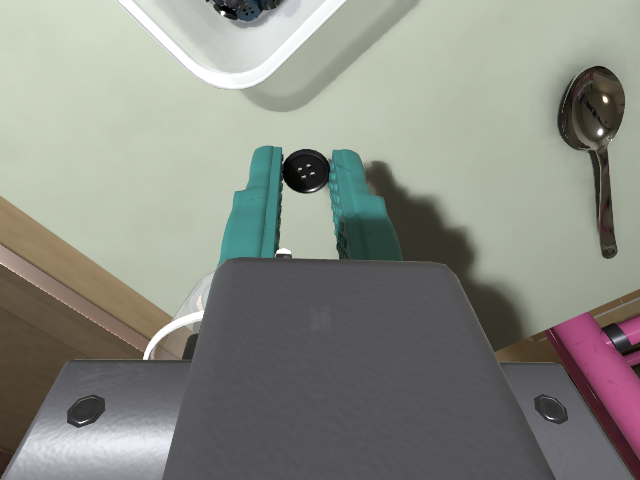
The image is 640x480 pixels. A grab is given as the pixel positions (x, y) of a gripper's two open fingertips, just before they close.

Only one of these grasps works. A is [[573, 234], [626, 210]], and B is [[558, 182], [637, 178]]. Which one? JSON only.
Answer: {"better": "B", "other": "off_balance"}

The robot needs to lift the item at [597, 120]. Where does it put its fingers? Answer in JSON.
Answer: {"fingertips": [[573, 171], [615, 155]]}

